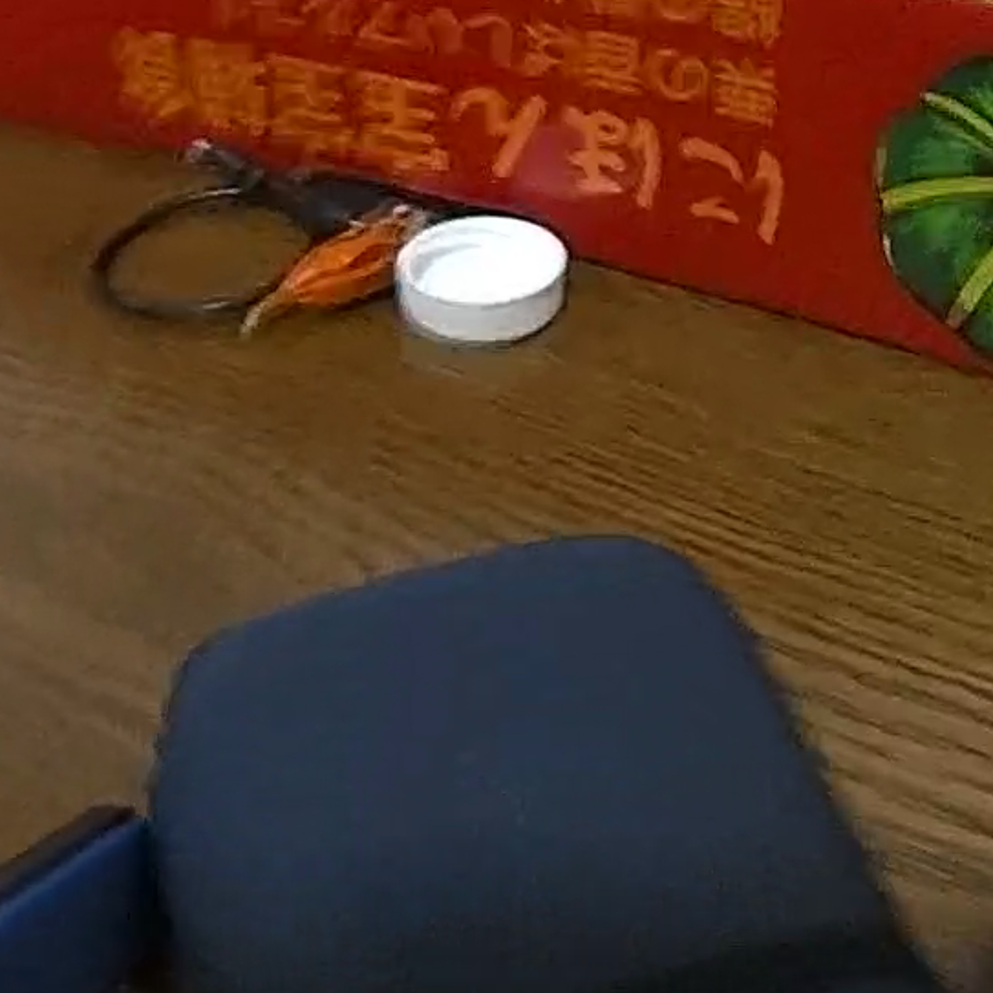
the white bottle cap @ 481,277 width (real) ... 31 mm
